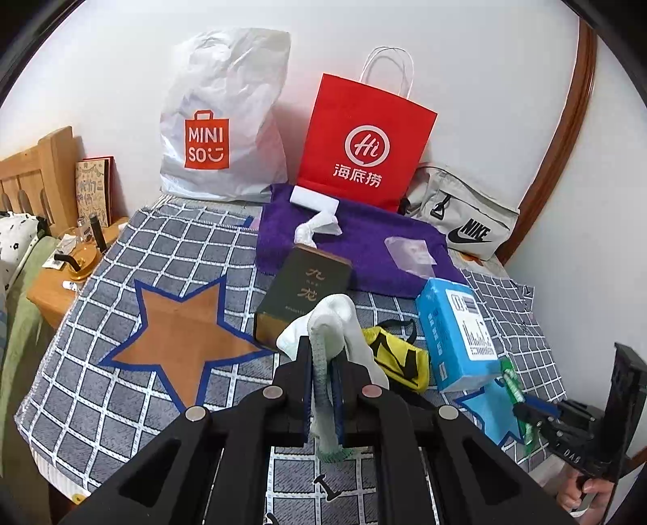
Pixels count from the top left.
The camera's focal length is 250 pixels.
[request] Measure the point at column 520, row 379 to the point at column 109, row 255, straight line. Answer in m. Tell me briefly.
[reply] Just about 0.701 m.
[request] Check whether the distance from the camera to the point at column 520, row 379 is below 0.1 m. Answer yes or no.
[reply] No.
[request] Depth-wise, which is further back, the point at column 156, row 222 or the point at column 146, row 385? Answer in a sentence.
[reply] My answer is the point at column 156, row 222.
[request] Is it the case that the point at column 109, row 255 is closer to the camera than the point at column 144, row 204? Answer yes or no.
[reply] Yes.
